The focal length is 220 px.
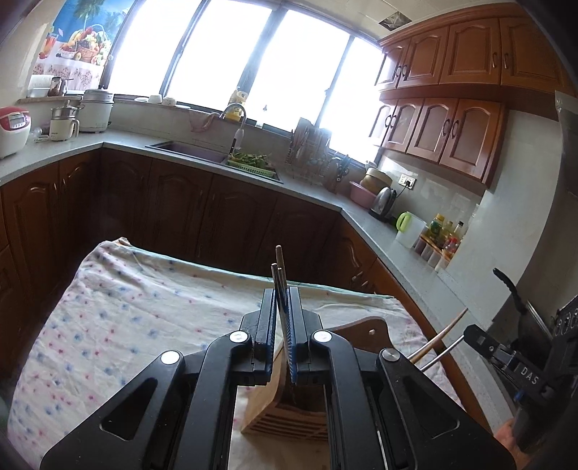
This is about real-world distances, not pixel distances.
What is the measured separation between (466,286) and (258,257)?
111.1 cm

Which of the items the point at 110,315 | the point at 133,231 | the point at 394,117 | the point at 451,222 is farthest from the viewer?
the point at 394,117

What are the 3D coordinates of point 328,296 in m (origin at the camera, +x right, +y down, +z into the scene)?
(0.117, 0.137, 0.495)

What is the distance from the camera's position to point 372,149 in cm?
179.3

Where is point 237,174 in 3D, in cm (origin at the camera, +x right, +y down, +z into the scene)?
(-20.4, -31.5, 107.5)

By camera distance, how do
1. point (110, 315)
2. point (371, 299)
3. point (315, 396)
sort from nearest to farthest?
1. point (315, 396)
2. point (110, 315)
3. point (371, 299)

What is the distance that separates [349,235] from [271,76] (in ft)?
4.633

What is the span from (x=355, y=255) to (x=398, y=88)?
116.0 centimetres

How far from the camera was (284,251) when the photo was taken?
131.4cm

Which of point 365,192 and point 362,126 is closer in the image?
point 365,192

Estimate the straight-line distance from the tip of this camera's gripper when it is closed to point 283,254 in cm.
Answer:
119.8

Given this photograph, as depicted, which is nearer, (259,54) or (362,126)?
(259,54)

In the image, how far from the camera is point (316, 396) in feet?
0.529

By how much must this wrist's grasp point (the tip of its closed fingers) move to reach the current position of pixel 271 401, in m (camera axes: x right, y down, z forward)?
(-0.004, 0.092, 0.007)

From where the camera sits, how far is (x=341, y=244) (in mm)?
1125

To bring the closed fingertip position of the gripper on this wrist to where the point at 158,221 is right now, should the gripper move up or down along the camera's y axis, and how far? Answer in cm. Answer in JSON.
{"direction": "up", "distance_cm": 12.4}

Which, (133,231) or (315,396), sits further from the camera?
(133,231)

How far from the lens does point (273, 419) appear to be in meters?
0.153

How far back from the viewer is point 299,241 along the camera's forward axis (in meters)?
1.291

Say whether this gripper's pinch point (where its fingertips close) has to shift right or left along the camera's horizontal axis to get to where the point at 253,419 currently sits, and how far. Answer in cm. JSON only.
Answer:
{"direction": "left", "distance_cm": 2.4}

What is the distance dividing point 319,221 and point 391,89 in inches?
42.99

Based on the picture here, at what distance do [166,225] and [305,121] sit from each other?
3.830 feet

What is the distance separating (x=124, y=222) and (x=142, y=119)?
853 mm

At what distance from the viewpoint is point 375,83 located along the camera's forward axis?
1358mm

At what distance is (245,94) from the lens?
1422 mm

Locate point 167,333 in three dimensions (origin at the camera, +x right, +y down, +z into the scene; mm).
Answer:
(-163, 141, 277)

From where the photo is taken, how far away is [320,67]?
4.775 ft
